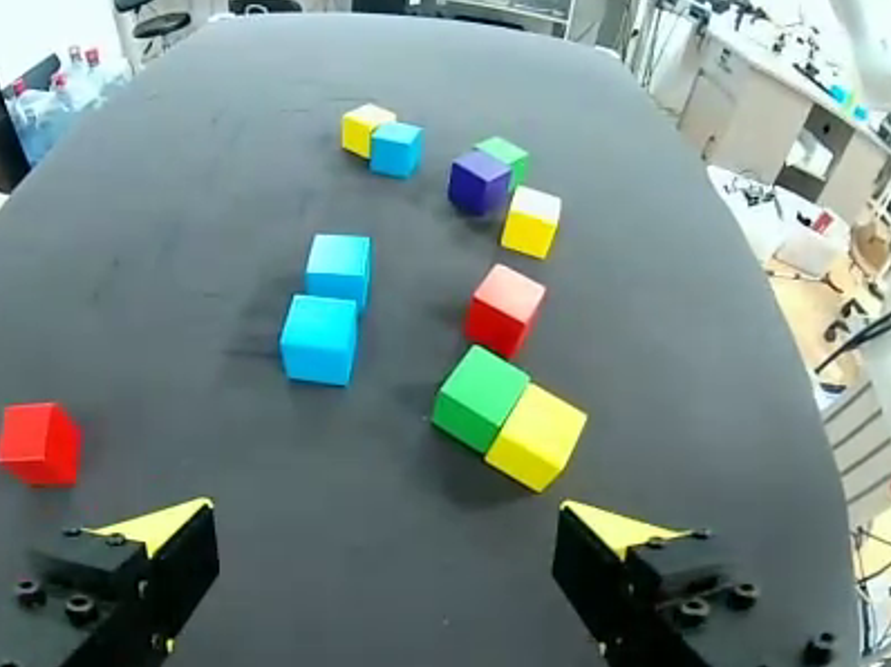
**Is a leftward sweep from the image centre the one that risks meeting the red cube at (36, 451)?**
yes

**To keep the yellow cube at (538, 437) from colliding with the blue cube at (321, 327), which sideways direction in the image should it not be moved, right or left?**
left

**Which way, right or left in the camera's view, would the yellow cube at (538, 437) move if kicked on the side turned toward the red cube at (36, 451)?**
right

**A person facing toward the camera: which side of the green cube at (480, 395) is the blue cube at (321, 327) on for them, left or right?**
right

